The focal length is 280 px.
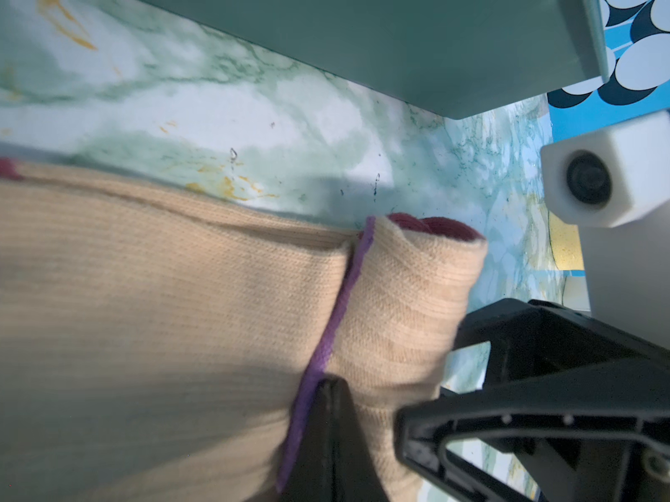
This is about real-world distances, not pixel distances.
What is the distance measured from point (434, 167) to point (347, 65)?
3.75 inches

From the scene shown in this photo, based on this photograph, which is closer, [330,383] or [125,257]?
[125,257]

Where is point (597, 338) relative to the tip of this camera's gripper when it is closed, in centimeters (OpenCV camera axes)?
(10.1, -1.4, 1.3)

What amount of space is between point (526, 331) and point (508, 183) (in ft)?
0.706

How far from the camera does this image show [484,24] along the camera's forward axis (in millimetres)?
93

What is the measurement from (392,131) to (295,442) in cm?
14.1

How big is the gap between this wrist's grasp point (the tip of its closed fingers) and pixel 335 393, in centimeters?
1.2

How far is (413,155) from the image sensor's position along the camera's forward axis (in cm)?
16.8

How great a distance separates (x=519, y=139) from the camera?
0.343 m

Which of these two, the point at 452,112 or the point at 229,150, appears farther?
the point at 452,112

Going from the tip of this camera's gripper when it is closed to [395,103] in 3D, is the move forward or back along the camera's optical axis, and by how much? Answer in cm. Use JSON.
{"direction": "forward", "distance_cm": 6.1}

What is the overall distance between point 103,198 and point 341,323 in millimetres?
74

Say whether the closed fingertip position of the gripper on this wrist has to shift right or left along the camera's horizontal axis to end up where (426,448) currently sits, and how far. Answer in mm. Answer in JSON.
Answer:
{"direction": "right", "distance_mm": 31}

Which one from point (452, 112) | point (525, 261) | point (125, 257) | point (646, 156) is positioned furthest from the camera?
point (525, 261)

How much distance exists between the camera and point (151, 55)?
7.5 cm

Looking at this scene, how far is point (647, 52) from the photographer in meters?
0.454

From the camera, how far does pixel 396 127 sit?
0.158 metres

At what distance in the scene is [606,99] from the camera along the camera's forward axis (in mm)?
496

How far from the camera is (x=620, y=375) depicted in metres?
0.086

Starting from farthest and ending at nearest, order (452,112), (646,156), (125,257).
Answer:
(452,112) > (646,156) > (125,257)

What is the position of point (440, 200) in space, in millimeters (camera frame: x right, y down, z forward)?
(71, -32, 189)

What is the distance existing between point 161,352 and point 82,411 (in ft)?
0.058

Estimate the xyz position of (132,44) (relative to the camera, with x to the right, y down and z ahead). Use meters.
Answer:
(-0.055, -0.052, 0.072)

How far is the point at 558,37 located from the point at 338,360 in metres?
0.138

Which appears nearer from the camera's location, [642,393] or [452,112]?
[642,393]

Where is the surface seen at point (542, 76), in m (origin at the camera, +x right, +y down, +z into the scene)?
(0.105, -0.083, 0.140)

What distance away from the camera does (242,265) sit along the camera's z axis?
0.086m
